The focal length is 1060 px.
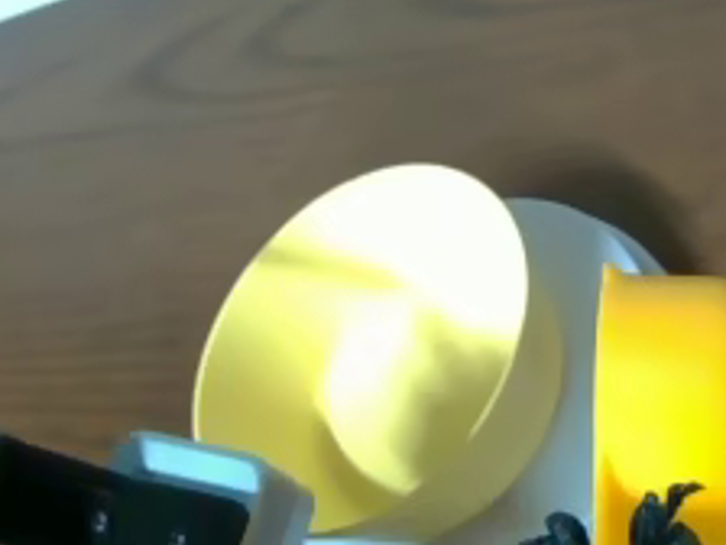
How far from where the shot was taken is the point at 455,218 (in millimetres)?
332

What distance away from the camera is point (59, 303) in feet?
1.876

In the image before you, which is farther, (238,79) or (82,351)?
(238,79)

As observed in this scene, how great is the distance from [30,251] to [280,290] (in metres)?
0.291

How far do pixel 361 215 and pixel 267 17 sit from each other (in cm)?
27.7

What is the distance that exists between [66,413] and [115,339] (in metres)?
0.039

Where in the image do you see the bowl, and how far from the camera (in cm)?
(371, 345), 37.1 cm

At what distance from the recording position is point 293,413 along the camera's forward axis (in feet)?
1.197

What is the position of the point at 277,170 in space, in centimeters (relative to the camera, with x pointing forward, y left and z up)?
(52.5, 3.8, 4.9)

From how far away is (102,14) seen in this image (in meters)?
0.710

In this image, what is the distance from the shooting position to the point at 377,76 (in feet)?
1.691

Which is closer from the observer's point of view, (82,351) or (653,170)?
(653,170)

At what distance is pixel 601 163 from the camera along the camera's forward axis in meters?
0.405

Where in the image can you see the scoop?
[701,429]

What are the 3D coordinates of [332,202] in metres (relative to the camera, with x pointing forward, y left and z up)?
(0.352, 0.008, 0.023)

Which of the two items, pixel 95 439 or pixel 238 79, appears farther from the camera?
pixel 238 79

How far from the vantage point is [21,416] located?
0.541 meters

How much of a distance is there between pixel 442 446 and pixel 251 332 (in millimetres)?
75

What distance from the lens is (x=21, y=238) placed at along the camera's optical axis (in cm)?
62.6
